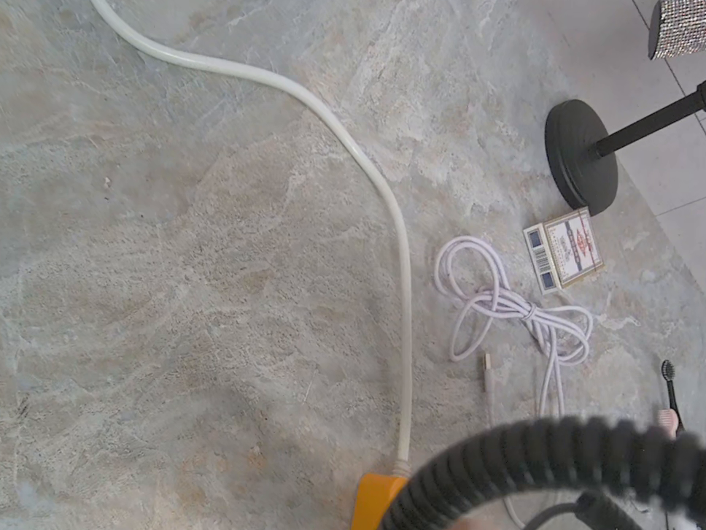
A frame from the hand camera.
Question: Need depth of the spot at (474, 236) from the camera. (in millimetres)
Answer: 376 millimetres

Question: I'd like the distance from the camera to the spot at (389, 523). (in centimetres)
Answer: 9.2 centimetres

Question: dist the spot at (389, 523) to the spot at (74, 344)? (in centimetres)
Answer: 18.1 centimetres

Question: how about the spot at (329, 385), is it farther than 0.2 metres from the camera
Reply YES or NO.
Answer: YES

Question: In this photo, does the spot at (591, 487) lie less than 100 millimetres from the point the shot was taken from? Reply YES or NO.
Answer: YES

